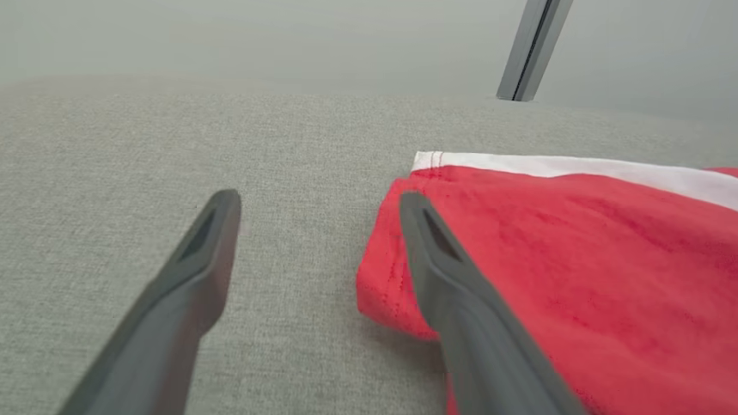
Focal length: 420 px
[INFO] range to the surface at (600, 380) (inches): 5
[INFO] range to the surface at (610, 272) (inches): 7
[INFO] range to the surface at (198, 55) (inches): 26
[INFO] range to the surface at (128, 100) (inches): 13
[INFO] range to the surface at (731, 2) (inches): 24
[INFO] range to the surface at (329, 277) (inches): 8
